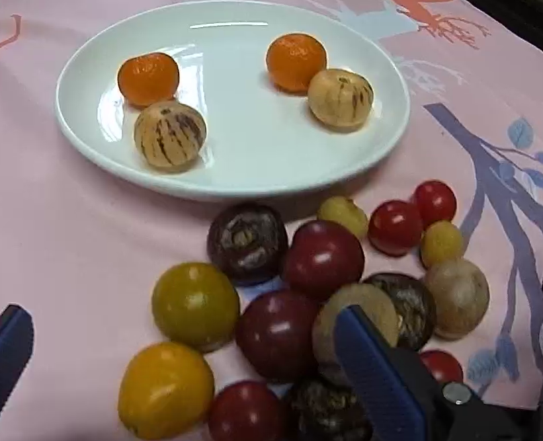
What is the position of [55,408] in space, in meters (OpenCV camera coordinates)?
(-0.093, 0.088, 0.152)

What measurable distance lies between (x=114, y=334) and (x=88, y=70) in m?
0.21

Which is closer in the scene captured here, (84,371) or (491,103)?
(84,371)

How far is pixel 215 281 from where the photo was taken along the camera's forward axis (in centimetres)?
17.1

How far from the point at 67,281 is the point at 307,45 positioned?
0.751 feet

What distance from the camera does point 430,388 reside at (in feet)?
0.27

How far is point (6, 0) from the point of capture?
42.1cm

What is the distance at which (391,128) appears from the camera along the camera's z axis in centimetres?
25.6

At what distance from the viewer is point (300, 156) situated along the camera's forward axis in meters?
0.26

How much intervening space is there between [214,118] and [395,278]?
168 millimetres

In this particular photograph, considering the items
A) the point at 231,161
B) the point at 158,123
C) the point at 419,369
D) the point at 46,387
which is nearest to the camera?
the point at 419,369

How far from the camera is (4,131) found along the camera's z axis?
258mm

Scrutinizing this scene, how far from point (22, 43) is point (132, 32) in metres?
0.15

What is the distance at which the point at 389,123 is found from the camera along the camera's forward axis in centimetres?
26.5

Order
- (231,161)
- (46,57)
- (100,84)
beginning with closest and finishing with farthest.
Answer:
1. (231,161)
2. (100,84)
3. (46,57)

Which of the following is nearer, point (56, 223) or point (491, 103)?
point (56, 223)

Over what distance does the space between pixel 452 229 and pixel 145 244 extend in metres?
0.17

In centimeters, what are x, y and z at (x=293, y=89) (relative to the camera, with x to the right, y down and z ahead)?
(1.9, -9.7, 29.6)

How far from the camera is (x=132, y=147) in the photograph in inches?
9.88

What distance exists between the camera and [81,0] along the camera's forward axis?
41.0 centimetres

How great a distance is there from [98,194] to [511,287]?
0.26 meters

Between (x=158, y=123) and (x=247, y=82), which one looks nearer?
(x=158, y=123)

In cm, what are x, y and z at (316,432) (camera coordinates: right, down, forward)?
(2.1, 8.3, 14.5)
